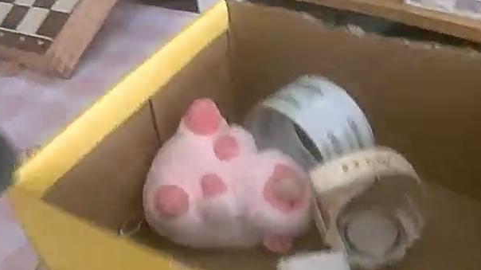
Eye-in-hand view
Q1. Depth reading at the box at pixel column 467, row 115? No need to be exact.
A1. 36 cm

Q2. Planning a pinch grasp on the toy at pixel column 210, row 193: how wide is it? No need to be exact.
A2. 10 cm

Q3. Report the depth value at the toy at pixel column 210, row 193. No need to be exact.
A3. 35 cm

